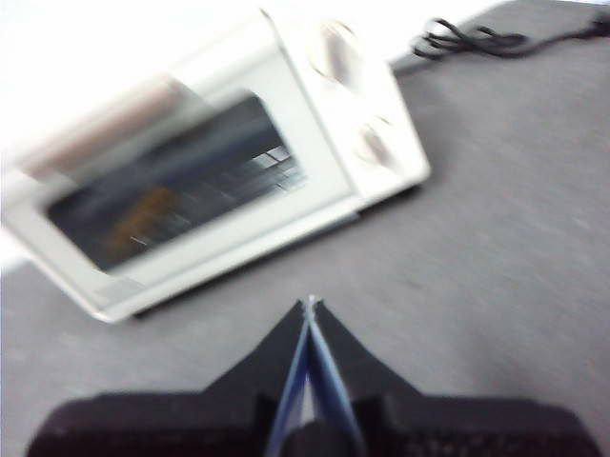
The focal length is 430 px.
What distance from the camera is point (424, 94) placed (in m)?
0.57

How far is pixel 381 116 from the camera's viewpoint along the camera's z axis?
342mm

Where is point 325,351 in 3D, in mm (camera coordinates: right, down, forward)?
(3, 28, 96)

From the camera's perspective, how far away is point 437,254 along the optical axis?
334 mm

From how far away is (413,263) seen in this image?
0.34 metres

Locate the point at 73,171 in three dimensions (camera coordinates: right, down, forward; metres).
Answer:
(-0.193, -0.045, 0.350)

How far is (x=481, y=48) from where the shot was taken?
1.889 feet

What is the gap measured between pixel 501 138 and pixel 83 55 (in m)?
0.64

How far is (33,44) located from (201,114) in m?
0.53

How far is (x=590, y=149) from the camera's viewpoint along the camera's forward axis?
0.35 metres

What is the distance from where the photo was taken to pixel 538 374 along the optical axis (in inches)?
9.08

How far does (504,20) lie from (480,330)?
1.883ft

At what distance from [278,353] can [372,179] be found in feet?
0.96

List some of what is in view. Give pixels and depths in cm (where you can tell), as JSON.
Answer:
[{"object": "oven", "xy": [219, 163], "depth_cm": 35.9}, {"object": "black cable", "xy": [467, 40]}]

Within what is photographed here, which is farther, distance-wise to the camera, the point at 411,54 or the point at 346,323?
the point at 411,54

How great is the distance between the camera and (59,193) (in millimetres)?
363

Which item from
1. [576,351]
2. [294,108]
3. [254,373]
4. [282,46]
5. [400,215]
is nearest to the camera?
[254,373]

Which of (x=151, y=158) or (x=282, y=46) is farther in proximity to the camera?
(x=151, y=158)
